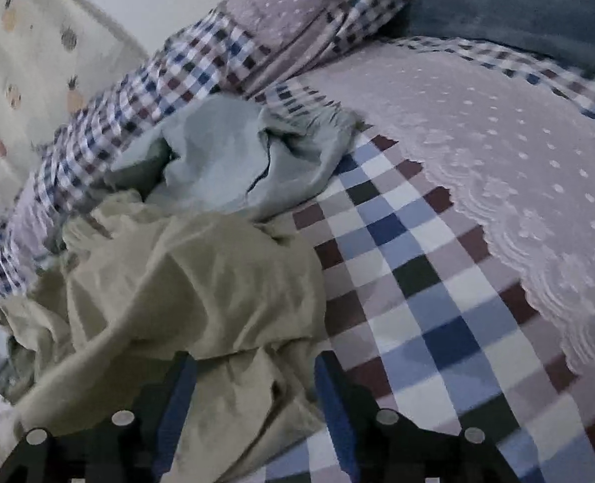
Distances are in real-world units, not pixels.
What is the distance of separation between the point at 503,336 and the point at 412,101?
0.958 ft

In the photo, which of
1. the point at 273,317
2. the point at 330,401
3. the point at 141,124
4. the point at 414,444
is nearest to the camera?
the point at 414,444

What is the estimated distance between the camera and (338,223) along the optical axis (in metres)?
0.233

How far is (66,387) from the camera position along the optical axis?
0.120 m

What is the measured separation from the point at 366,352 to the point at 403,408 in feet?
0.123

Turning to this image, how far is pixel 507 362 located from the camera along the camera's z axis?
111 mm

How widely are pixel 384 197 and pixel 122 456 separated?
0.227m

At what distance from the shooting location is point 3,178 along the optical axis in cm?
89.3

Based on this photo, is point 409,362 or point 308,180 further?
point 308,180

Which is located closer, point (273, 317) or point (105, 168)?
point (273, 317)

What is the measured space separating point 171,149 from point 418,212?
0.359 metres

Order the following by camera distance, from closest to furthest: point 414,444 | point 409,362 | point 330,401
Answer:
point 414,444 < point 330,401 < point 409,362

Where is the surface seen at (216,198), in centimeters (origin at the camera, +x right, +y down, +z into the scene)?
(-7.9, -4.4, 29.4)

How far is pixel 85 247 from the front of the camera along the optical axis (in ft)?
0.871

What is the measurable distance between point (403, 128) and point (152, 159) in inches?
13.05

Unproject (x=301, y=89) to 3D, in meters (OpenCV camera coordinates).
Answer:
(0.016, -0.289, 0.535)

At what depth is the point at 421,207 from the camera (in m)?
0.207

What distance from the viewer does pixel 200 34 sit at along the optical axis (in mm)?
532

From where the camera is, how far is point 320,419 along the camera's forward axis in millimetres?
134

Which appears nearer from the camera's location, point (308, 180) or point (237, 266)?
point (237, 266)

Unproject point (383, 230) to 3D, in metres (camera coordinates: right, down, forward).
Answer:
(0.060, -0.008, 0.209)

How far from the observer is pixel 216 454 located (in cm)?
13.2

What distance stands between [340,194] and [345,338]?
0.429ft
